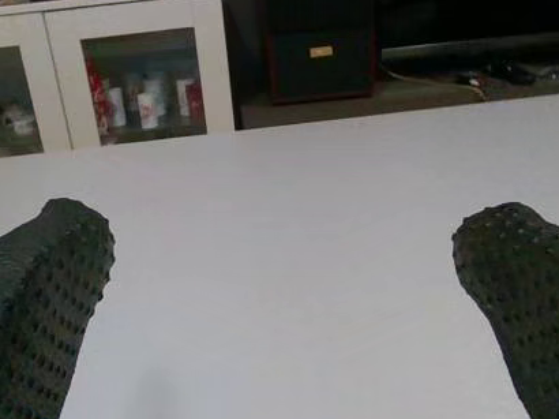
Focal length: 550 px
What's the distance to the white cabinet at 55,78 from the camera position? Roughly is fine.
1053 mm

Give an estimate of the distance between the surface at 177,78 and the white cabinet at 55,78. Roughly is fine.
241 mm

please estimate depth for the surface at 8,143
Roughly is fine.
1137 mm

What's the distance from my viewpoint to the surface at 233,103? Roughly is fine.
1140 mm

